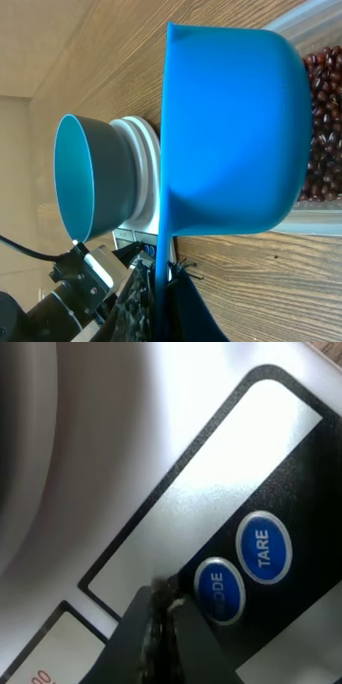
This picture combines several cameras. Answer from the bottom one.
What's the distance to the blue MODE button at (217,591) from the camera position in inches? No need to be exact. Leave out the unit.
4
